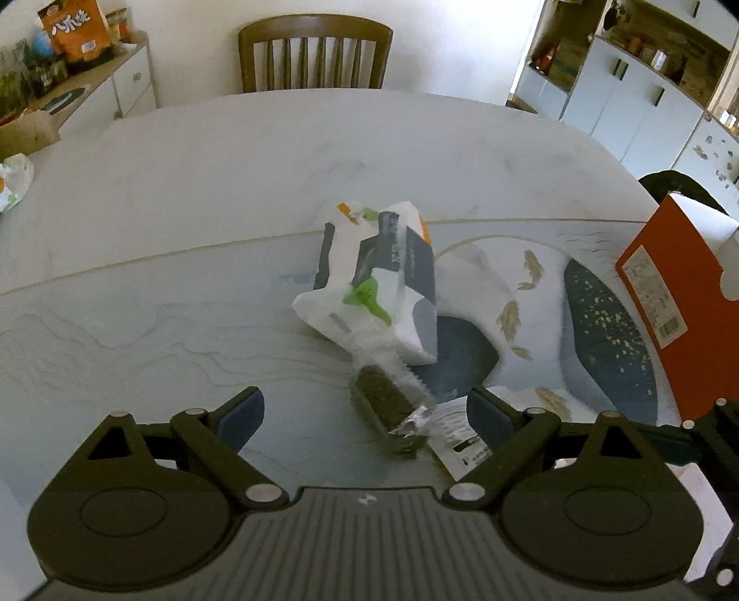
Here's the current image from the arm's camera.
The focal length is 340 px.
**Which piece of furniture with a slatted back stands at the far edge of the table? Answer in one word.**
Chair

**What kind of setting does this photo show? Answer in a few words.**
Indoor room with cabinets

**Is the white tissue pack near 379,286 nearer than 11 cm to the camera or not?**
no

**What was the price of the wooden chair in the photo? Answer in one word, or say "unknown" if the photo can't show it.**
Unknown

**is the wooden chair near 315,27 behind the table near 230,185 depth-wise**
yes

